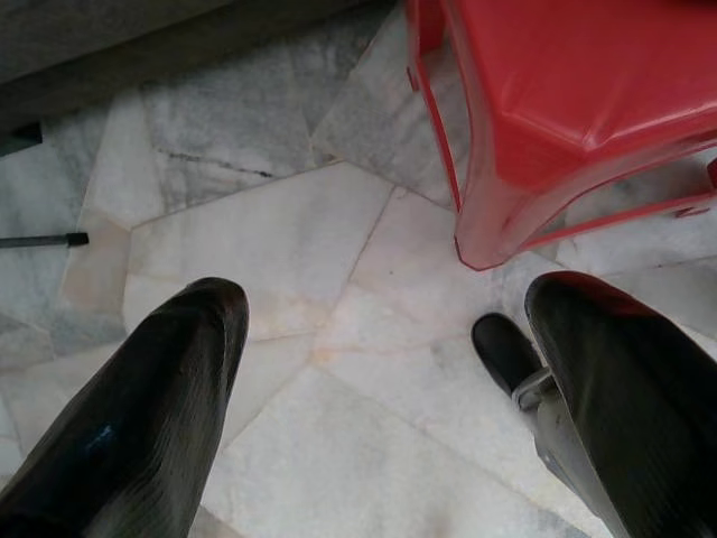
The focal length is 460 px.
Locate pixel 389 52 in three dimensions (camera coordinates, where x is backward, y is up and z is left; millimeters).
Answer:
(-695, 331, -40)

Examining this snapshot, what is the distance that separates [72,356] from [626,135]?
93.8cm

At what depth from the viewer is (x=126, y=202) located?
809 millimetres

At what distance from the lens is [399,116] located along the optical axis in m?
0.693

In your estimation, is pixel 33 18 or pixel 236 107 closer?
pixel 33 18

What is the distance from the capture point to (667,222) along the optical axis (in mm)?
614

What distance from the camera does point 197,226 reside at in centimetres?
77.2

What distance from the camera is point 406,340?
2.262 ft

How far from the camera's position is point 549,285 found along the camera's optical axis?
10.2cm

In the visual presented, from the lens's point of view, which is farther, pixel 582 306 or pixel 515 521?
pixel 515 521

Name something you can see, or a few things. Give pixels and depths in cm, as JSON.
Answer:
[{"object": "red stool", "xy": [560, 100], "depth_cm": 23.5}, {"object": "marble floor", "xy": [279, 234], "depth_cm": 73.7}]

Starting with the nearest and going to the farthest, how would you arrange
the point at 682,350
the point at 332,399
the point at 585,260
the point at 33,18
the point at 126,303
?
the point at 682,350 < the point at 33,18 < the point at 585,260 < the point at 332,399 < the point at 126,303

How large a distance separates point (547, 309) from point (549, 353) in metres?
0.010

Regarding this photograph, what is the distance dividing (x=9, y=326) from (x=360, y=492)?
2.418 ft

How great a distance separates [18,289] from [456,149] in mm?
850

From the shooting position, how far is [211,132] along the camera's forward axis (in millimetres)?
766

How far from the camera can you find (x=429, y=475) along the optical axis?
26.75 inches

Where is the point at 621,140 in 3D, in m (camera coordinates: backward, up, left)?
(-0.230, 0.065, -0.131)
